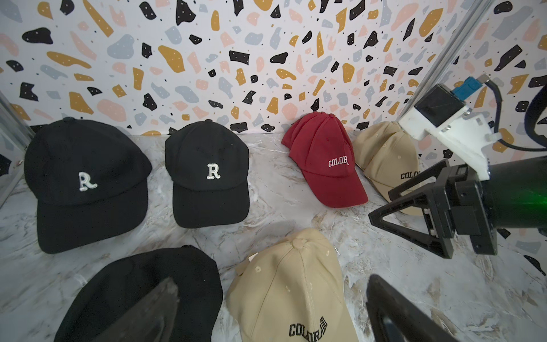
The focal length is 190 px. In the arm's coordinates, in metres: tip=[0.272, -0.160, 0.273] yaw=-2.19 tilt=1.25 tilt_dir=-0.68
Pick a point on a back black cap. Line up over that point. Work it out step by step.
Back black cap: at (124, 282)
Where the gripper would land: below the image
Error right in the image ≈ -0.143 m
Error up in the image ≈ 0.043 m
Image right, in the arm's axes = (cos(yaw), sin(yaw)) = (cos(-2.19), sin(-2.19)) = (-0.580, -0.814)
Image up, in the arm's axes = (-sin(yaw), cos(yaw)) = (0.814, -0.580)
Move = error right · image right + error up · image up = -0.143 · (-0.580, -0.814) + 0.043 · (0.814, -0.580) = (0.118, 0.091) m
Target = tip + move = (0.272, -0.160) + (0.118, 0.091) = (0.390, -0.069) m
Length of the move = √(0.118² + 0.091²) = 0.149 m
Lined up before the move (within 0.02 m)? 0.149 ≥ 0.02, so no
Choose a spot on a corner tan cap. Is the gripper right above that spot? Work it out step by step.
Corner tan cap: at (285, 303)
Where the gripper would land: below the image
Error right in the image ≈ 0.054 m
Error up in the image ≈ 0.038 m
Image right, in the arm's axes = (cos(yaw), sin(yaw)) = (cos(-2.19), sin(-2.19)) = (-0.580, -0.814)
Image up, in the arm's axes = (-sin(yaw), cos(yaw)) = (0.814, -0.580)
Move = error right · image right + error up · image up = 0.054 · (-0.580, -0.814) + 0.038 · (0.814, -0.580) = (0.000, -0.066) m
Target = tip + move = (0.272, -0.160) + (0.000, -0.066) = (0.272, -0.226) m
Length of the move = √(0.000² + (-0.066)²) = 0.066 m
Lined up (within 0.02 m)? 0.066 ≥ 0.02, so no
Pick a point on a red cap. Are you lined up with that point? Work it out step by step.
Red cap: at (316, 138)
Where the gripper would land: below the image
Error right in the image ≈ 0.150 m
Error up in the image ≈ 0.386 m
Image right, in the arm's axes = (cos(yaw), sin(yaw)) = (cos(-2.19), sin(-2.19)) = (-0.580, -0.814)
Image up, in the arm's axes = (-sin(yaw), cos(yaw)) = (0.814, -0.580)
Move = error right · image right + error up · image up = 0.150 · (-0.580, -0.814) + 0.386 · (0.814, -0.580) = (0.227, -0.346) m
Target = tip + move = (0.272, -0.160) + (0.227, -0.346) = (0.499, -0.506) m
Length of the move = √(0.227² + (-0.346)²) = 0.414 m
Lined up (within 0.02 m)? 0.414 ≥ 0.02, so no
